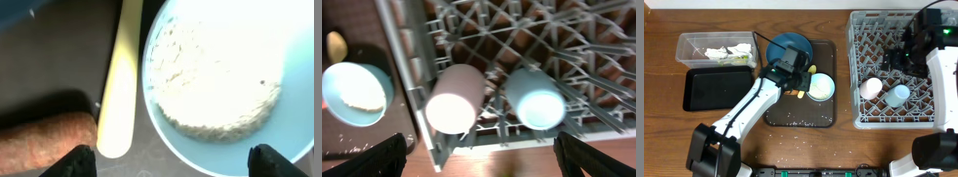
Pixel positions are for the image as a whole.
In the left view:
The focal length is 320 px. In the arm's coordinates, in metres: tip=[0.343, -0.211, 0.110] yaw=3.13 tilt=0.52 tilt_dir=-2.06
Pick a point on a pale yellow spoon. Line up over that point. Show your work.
Pale yellow spoon: at (129, 19)
Where the gripper would land: (125, 104)
Gap right in the image ≈ 0.001 m
Gap up in the image ≈ 0.052 m
Image right, in the arm's axes = (cos(yaw), sin(yaw)) = (cos(3.13), sin(3.13)) = (-1.000, 0.012)
Image up, in the arm's axes = (-sin(yaw), cos(yaw)) = (-0.012, -1.000)
Move = gap right * image right + gap up * image up = 0.001 * (-1.000, 0.012) + 0.052 * (-0.012, -1.000) = (-0.002, -0.052) m
New position = tip + move = (0.343, -0.211) + (-0.002, -0.052) = (0.341, -0.263) m
Length of the move = sqrt((-0.002)^2 + (-0.052)^2) = 0.052 m
Lined up to begin with (within 0.02 m)? 0.052 >= 0.02, so no
